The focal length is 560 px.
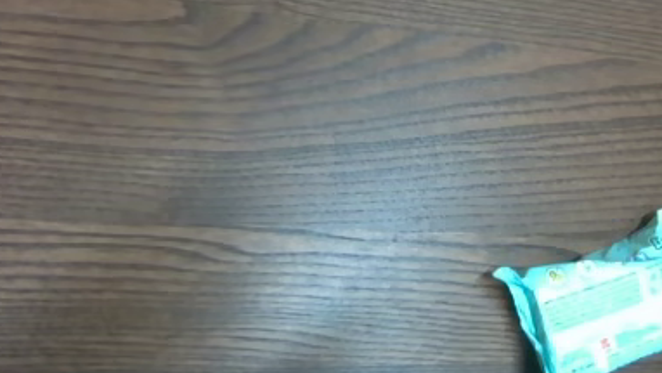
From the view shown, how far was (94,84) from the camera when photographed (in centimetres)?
30.4

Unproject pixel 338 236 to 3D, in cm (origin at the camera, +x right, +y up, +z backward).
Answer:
(0.5, -2.7, -30.4)

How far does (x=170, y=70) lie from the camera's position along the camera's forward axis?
1.017 feet

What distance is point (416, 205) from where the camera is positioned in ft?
1.028

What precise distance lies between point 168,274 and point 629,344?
26.1 cm

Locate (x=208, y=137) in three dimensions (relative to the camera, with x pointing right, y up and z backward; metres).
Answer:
(-0.063, 0.025, -0.306)

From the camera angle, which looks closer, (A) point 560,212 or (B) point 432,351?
(B) point 432,351

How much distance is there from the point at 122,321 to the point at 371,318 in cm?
12.5

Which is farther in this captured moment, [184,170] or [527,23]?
[527,23]

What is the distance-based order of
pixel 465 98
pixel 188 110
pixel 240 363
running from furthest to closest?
pixel 465 98 → pixel 188 110 → pixel 240 363

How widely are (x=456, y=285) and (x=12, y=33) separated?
10.32 inches

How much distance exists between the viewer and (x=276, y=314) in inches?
11.52

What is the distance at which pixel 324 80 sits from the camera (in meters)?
0.320

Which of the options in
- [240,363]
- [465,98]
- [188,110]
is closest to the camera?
[240,363]

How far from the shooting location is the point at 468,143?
325 millimetres

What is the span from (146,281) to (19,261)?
5.8 centimetres

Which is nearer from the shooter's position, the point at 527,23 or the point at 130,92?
the point at 130,92

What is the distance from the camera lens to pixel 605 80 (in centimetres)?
34.6

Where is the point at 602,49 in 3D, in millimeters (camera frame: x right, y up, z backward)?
(174, 88, -350)

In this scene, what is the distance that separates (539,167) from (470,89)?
62mm

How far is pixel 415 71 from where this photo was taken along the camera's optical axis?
1.079 ft

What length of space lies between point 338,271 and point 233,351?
0.067 metres

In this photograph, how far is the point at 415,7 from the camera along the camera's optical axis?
0.337 meters
